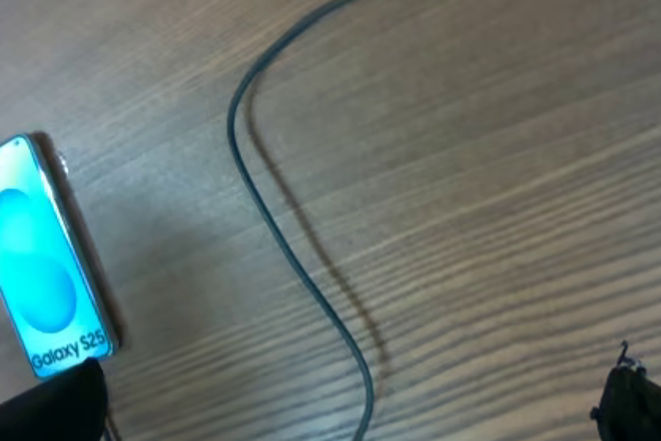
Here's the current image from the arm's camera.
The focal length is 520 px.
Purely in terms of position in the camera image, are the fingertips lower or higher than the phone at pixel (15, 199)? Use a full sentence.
The fingertips are lower in the camera image.
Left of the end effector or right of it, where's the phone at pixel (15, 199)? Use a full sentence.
To line up with the phone at pixel (15, 199), the gripper must shift left.
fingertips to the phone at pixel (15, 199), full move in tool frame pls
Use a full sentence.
In the tool frame, the offset from the fingertips to the phone at pixel (15, 199) is 21.0 cm left, 5.7 cm down and 21.4 cm forward.
